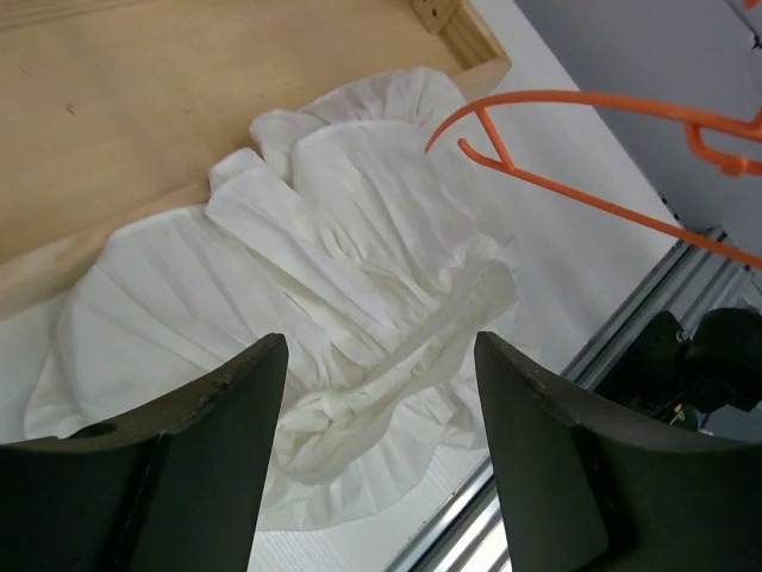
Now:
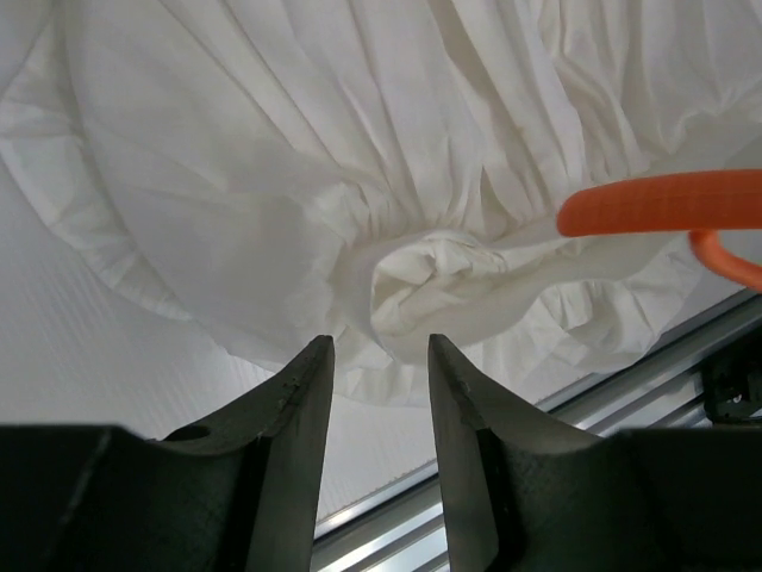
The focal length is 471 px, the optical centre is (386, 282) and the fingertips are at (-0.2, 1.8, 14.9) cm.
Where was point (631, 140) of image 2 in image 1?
[422, 294]
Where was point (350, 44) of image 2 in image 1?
[225, 310]
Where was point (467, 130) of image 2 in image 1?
[307, 330]
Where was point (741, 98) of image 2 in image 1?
[467, 252]
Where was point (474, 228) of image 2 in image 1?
[339, 382]
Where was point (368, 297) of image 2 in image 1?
[285, 450]
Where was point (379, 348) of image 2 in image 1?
[302, 486]
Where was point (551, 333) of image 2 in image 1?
[431, 430]
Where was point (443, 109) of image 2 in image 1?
[292, 322]
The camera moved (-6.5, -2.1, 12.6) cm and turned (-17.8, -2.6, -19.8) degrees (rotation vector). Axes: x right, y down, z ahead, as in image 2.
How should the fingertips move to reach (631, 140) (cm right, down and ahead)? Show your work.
Match in image 1: (422, 294)
Lens distortion: small
Corrected for the turn = (422, 294) rotated by (17.8, 2.6, 19.8) degrees = (465, 163)
Parallax in x = 465 - 631 = -166 px
Pixels from centre = 465 - 386 = 79 px
Depth = (focal length * move right - pixels from centre * move ahead) / parallax = (471 * (-6.5) - 79 * 12.6) / (-166) = (-3061.5 - 995.4) / (-166) = -4056.9 / (-166) = 24.4 cm
Right of the camera = (x - centre x) * depth / focal length = (631 - 386) * 24.4 / 471 = 12.7 cm
Down from the camera = (y - centre y) * depth / focal length = (140 - 282) * 24.4 / 471 = -7.4 cm
From the fingertips = (right, down, depth) - fingertips = (12.7, -7.4, 24.4) - (-0.2, 1.8, 14.9) = (12.9, -9.2, 9.5) cm
Would the fingertips close on that exact spot? no
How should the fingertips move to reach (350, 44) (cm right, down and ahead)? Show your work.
Match in image 1: (225, 310)
Lens distortion: small
Corrected for the turn = (225, 310) rotated by (17.8, 2.6, 19.8) degrees = (267, 109)
Parallax in x = 267 - 350 = -83 px
Pixels from centre = 267 - 386 = -119 px
Depth = (focal length * move right - pixels from centre * move ahead) / parallax = (471 * (-6.5) - (-119) * 12.6) / (-83) = (-3061.5 - (-1499.4)) / (-83) = -1562.1 / (-83) = 18.8 cm
Right of the camera = (x - centre x) * depth / focal length = (350 - 386) * 18.8 / 471 = -1.4 cm
Down from the camera = (y - centre y) * depth / focal length = (44 - 282) * 18.8 / 471 = -9.5 cm
From the fingertips = (right, down, depth) - fingertips = (-1.4, -9.5, 18.8) - (-0.2, 1.8, 14.9) = (-1.2, -11.3, 3.9) cm
Would the fingertips close on that exact spot? no
